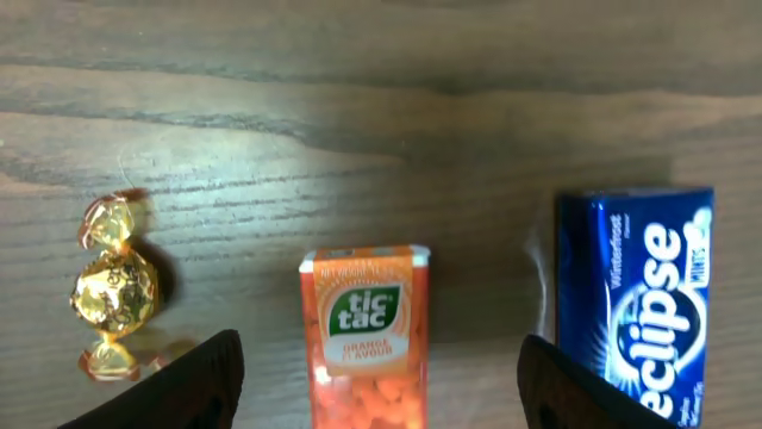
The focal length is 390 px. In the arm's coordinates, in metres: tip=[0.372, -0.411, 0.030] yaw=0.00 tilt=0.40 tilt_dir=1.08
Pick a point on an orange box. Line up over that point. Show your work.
Orange box: pixel (363, 316)
Where the gripper would land: (366, 331)
Error right in the picture ≈ -0.001 m
Error up in the picture ≈ 0.005 m
Picture right, in the arm's axes = (cos(yaw), sin(yaw)) = (cos(0.00), sin(0.00)) = (1.000, 0.000)
Picture up, in the arm's axes = (-sin(yaw), cos(yaw)) = (0.000, 1.000)
Move = error right · picture right + error up · picture up = -0.001 · (1.000, 0.000) + 0.005 · (0.000, 1.000) = (-0.001, 0.005) m
Target = tip + move = (0.372, -0.411) + (-0.001, 0.005) = (0.371, -0.406) m
Distance to move = √((-0.001)² + 0.005²) = 0.005 m
Lined up before the move (within 0.02 m)? 0.005 < 0.02, so yes
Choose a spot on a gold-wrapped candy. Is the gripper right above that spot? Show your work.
Gold-wrapped candy: pixel (112, 292)
Where the gripper would land: (366, 331)
Error right in the picture ≈ -0.074 m
Error up in the picture ≈ 0.011 m
Picture right, in the arm's axes = (cos(yaw), sin(yaw)) = (cos(0.00), sin(0.00)) = (1.000, 0.000)
Picture up, in the arm's axes = (-sin(yaw), cos(yaw)) = (0.000, 1.000)
Move = error right · picture right + error up · picture up = -0.074 · (1.000, 0.000) + 0.011 · (0.000, 1.000) = (-0.074, 0.011) m
Target = tip + move = (0.372, -0.411) + (-0.074, 0.011) = (0.298, -0.400) m
Distance to move = √((-0.074)² + 0.011²) = 0.075 m
Lined up (within 0.02 m)? 0.075 ≥ 0.02, so no
